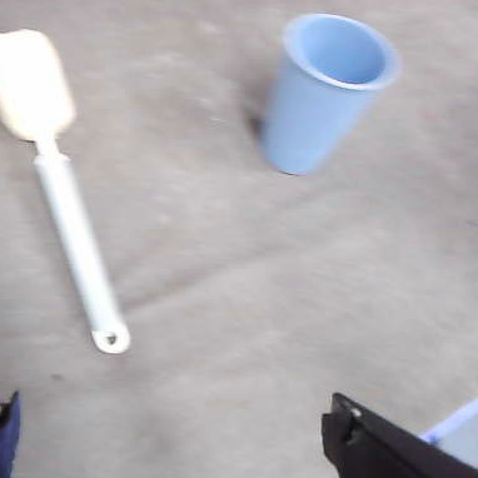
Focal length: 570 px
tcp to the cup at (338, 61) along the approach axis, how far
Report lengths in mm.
I'd say 364 millimetres.
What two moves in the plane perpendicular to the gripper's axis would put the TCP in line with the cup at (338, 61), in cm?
Shift 12.7 centimetres right and 9.0 centimetres up.
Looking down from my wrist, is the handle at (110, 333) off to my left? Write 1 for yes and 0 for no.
1
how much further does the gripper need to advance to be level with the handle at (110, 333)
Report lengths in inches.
9.5 inches more.
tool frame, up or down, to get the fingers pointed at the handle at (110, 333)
Go down.
